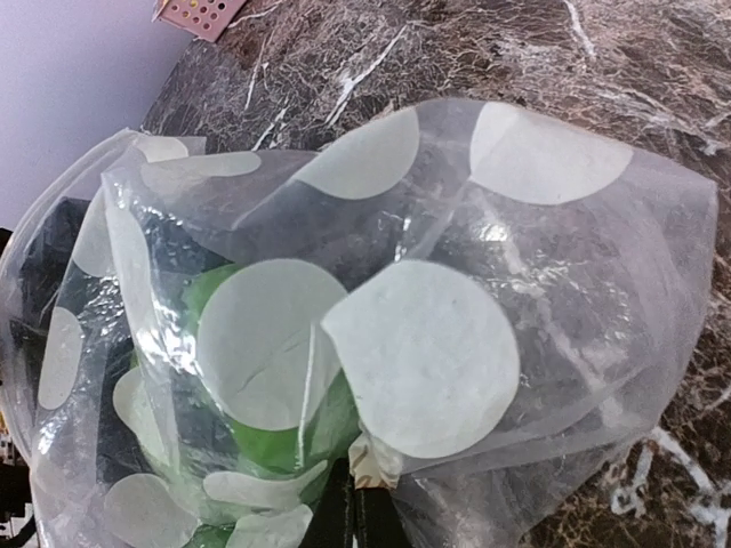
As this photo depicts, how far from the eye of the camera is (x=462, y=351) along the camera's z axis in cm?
8.5

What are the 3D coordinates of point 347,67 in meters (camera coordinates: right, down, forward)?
(-0.004, -0.118, 0.202)

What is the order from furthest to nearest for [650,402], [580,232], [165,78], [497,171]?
[165,78] > [497,171] > [580,232] > [650,402]

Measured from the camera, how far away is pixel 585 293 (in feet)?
0.330

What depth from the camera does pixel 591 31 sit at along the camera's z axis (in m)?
0.112

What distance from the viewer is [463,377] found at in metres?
0.083

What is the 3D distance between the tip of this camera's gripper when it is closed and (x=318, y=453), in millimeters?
12

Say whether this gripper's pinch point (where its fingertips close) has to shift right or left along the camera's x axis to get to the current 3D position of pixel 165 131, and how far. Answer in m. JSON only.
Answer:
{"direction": "left", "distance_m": 0.232}

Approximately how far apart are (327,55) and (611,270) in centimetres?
20.6

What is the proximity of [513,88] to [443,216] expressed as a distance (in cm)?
6.1

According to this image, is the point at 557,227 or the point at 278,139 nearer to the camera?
the point at 557,227

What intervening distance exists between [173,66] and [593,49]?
0.633 m

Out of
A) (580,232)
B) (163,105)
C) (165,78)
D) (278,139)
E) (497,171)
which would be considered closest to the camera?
(580,232)

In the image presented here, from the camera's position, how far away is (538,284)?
11.0cm

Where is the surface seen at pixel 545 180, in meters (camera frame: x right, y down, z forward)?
(0.062, -0.030, 0.115)

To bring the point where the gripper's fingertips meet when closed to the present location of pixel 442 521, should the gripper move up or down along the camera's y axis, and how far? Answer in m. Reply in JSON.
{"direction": "down", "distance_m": 0.025}

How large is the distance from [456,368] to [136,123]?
681 mm

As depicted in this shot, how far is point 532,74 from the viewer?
127 millimetres

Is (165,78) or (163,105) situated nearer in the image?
(163,105)

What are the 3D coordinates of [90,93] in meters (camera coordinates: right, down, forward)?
(-0.431, -0.296, 0.489)

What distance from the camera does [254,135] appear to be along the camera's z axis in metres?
0.251

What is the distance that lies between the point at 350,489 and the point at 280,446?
28mm

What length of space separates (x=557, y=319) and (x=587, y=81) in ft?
0.282

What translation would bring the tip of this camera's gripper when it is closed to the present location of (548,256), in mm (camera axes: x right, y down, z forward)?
(59, -58, 16)

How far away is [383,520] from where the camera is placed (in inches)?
2.55

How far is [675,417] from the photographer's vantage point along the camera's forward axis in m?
0.075
